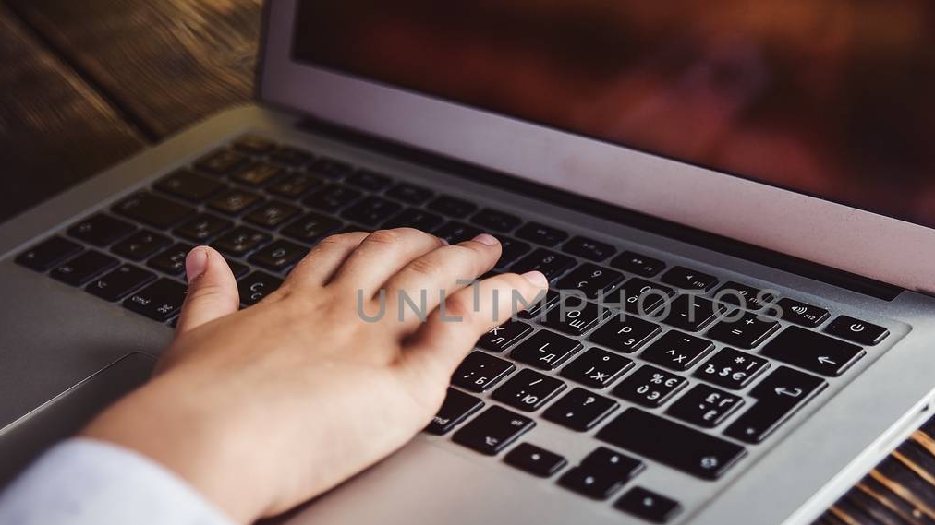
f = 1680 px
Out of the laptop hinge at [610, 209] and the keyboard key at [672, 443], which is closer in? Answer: That's the keyboard key.
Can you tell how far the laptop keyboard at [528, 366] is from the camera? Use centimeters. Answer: I'd estimate 51.9 cm.
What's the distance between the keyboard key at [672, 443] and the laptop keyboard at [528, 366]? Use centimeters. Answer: 6.2 cm or so.
